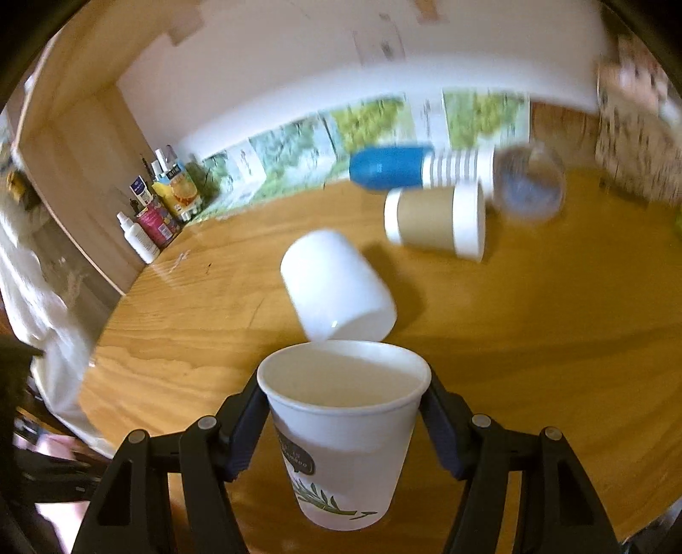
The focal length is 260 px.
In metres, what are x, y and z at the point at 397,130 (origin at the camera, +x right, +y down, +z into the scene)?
(0.090, -0.293, 0.377)

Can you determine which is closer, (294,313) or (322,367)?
(322,367)

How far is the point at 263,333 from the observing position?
0.773 ft

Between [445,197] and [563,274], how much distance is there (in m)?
0.133

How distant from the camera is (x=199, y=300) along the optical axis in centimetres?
30.1

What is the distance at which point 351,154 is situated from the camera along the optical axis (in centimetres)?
43.1

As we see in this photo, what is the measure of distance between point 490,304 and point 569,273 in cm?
9.6

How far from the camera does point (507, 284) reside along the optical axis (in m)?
0.192

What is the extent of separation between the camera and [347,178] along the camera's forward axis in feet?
1.254

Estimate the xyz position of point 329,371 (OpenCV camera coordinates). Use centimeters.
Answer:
(-0.7, 3.1, 11.3)

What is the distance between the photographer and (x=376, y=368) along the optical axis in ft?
0.364

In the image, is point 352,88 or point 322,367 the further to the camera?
point 352,88

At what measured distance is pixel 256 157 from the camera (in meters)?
0.457

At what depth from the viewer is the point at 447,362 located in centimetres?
17.1

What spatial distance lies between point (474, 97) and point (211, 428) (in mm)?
499

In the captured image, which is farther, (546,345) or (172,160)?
(172,160)

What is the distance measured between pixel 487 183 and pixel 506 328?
0.143 m

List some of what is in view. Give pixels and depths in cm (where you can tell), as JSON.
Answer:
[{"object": "clear cup", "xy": [529, 187]}, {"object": "white cup", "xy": [337, 285], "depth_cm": 17.2}]
